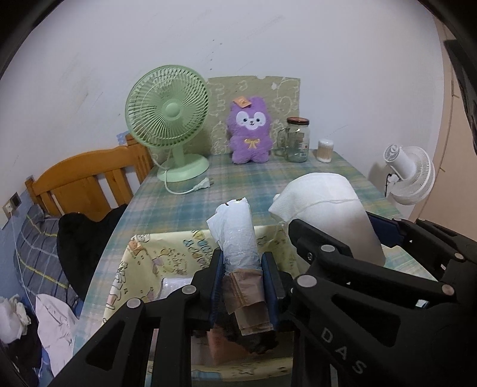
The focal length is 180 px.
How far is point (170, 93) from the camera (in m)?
0.34
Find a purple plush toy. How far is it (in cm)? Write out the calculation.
Position in the image: (249, 131)
Edge pixels: (229, 131), (270, 129)
Size in pixels = √((270 - 229)² + (131 - 129)²) = 41 px
Physical size ≈ 12.7 cm
Depth = focal length · physical size / size in pixels = 180 · 12.7 / 41 = 55.8 cm
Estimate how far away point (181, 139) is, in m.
0.43
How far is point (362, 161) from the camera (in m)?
0.71
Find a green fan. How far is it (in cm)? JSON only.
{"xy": [168, 119], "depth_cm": 36.3}
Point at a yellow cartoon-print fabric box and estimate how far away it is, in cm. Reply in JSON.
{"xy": [155, 256], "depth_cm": 21.8}
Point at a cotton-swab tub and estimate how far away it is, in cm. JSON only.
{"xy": [325, 150], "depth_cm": 55.0}
